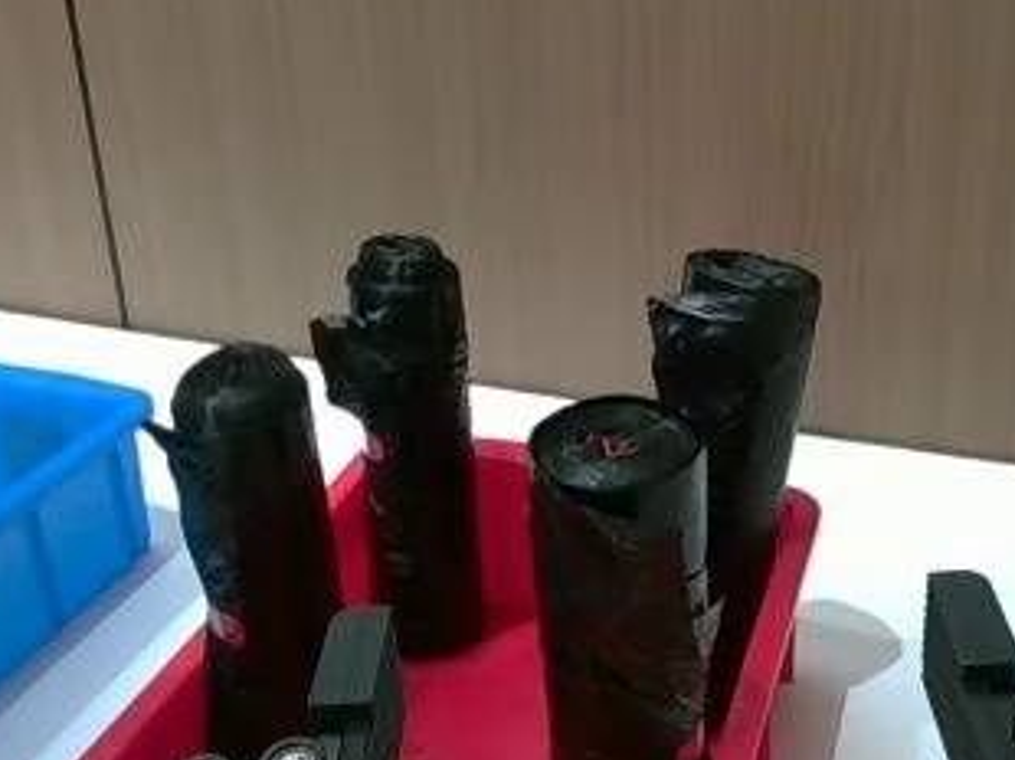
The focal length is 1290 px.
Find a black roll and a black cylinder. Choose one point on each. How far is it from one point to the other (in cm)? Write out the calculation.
Black roll: at (394, 355), depth ~ 44.0 cm
Black cylinder: at (613, 460), depth ~ 32.2 cm
Difference across the image ~ 7.8 cm
Depth difference = 44.0 - 32.2 = 11.8 cm
Total distance = sqrt(difference across the image**2 + depth difference**2) = sqrt(7.8**2 + 11.8**2) = 14.1 cm
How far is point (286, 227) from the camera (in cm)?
70.1
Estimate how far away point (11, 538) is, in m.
0.47
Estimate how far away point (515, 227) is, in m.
0.66
